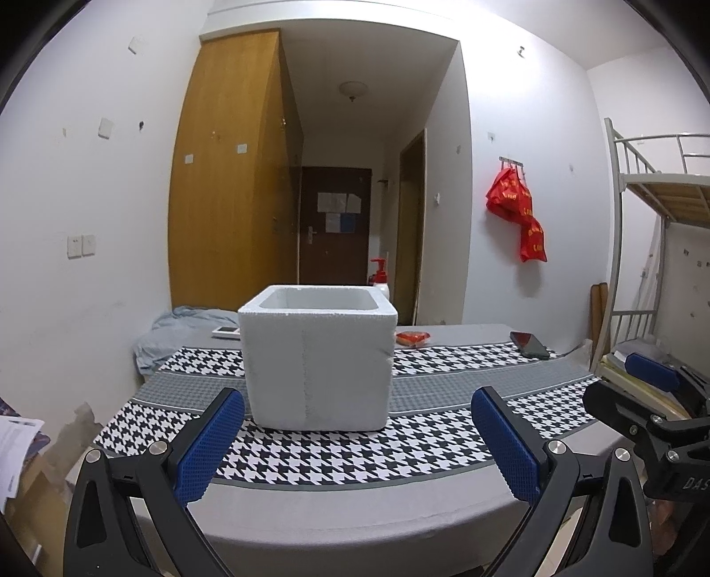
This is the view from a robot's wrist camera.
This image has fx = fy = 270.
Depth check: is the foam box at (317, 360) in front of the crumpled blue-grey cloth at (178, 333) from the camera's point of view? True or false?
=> True
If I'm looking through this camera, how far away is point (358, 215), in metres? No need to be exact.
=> 3.96 metres.
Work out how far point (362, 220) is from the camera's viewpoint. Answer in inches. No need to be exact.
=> 157 inches from the camera.
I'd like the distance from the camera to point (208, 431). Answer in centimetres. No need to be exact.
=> Approximately 8 centimetres.
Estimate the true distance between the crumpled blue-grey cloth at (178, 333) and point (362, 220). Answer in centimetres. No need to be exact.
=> Roughly 329 centimetres in a straight line.
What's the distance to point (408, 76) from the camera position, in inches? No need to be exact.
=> I'd estimate 71 inches.
